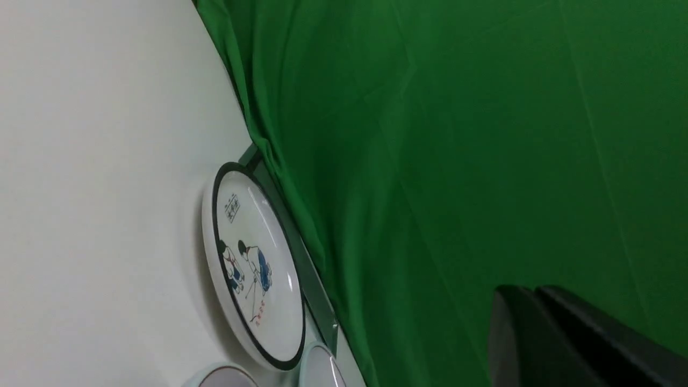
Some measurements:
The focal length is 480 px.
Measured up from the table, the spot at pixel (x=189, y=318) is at zero centimetres.
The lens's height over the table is eighteen centimetres.
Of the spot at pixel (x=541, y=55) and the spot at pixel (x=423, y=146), the spot at pixel (x=541, y=55) is higher.
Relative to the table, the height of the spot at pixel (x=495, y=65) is thirty-two centimetres.
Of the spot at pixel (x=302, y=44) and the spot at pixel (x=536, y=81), the spot at pixel (x=536, y=81) is higher.
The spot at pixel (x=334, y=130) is ten centimetres above the table.
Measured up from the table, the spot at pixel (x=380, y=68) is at nineteen centimetres.
